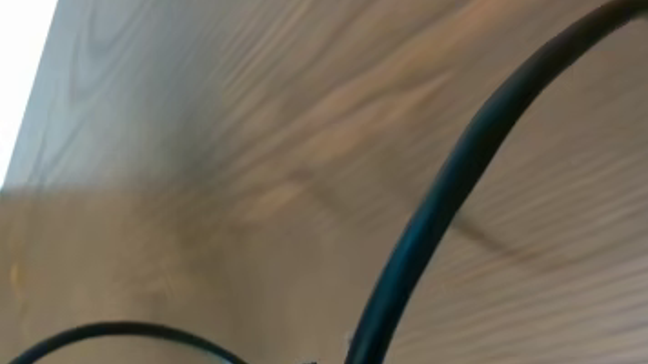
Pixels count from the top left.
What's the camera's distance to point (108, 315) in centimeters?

~62.3 cm.

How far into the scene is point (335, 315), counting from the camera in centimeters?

~30.9 cm.

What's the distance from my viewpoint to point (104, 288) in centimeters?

~62.3 cm.

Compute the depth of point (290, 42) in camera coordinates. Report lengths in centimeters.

~31.8 cm.

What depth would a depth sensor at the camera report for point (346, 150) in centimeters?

~29.0 cm.

